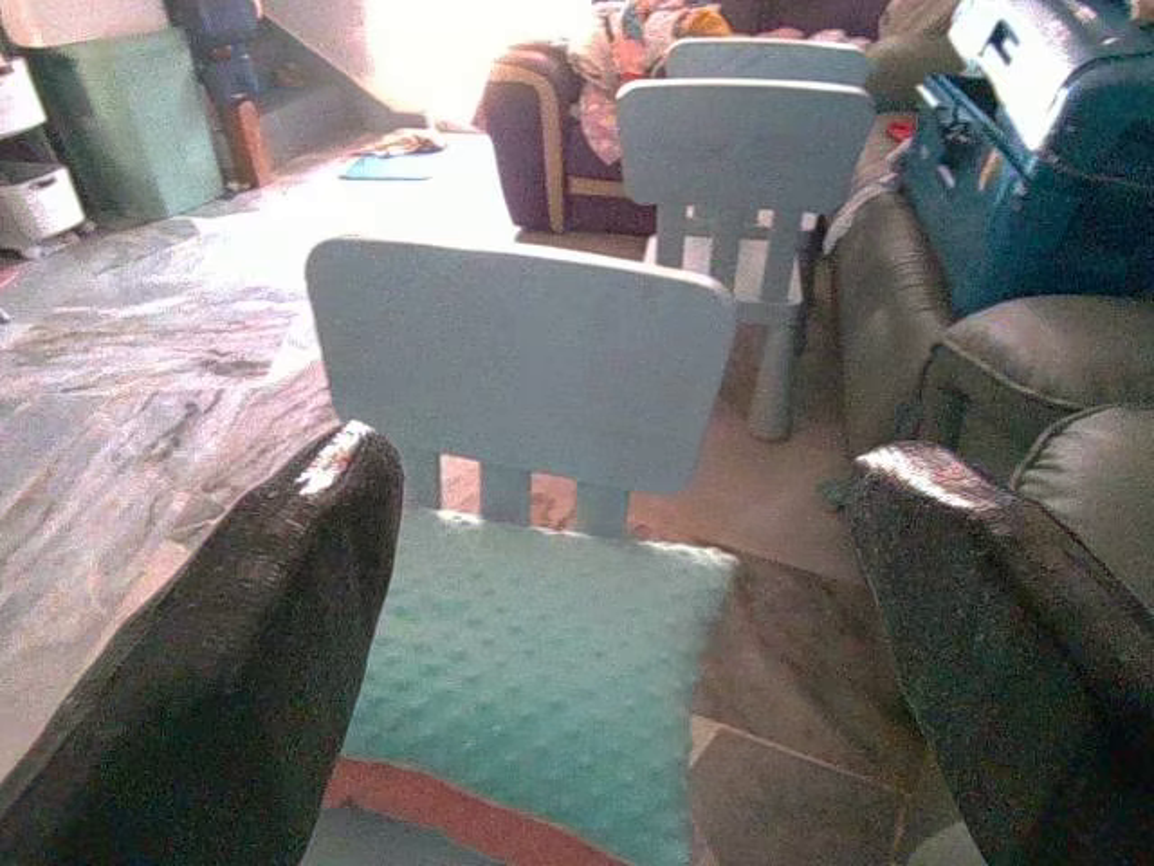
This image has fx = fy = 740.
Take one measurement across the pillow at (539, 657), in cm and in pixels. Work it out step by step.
True span ≈ 21.0 cm
Opposite edges: (516, 808), (560, 532)
Apparent span = √((560 − 516)² + (808 − 532)²) = 279 px
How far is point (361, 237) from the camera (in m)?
0.617
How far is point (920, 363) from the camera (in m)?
0.829
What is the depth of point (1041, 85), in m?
0.757
